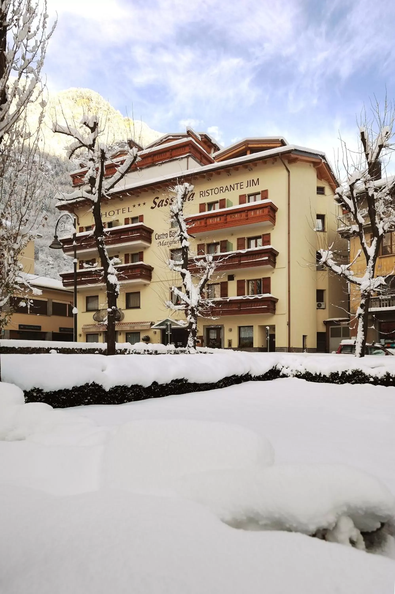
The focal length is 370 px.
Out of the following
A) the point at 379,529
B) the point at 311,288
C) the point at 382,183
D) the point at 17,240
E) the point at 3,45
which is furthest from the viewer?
the point at 311,288

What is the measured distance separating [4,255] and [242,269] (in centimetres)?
1867

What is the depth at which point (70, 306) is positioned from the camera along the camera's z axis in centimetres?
3900

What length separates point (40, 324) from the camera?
35.4m

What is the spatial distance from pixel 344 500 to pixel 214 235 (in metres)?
28.2

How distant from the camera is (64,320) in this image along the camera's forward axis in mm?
38281

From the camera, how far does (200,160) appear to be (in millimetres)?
34531

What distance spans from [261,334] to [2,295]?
1881 cm

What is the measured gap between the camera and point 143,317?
32062mm

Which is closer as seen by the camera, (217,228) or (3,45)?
(3,45)

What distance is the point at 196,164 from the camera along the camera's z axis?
33719 mm

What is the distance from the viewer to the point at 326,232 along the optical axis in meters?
29.6

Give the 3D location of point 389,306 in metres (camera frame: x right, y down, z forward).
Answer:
(12.18, 0.58, 23.66)

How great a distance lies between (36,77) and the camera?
6.55 m

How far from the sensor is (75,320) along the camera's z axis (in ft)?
72.0

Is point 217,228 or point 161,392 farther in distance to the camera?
point 217,228

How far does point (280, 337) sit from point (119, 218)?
62.5 feet

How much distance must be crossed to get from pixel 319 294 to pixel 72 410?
2545 cm

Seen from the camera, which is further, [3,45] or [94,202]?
[94,202]

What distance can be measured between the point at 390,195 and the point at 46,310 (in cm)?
3138

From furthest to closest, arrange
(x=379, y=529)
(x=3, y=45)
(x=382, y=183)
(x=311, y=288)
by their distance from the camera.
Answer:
(x=311, y=288), (x=382, y=183), (x=3, y=45), (x=379, y=529)

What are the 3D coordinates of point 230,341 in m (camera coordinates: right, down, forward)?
(2.52, 3.37, 28.25)

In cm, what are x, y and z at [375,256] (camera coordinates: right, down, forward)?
(668, -153, 1395)
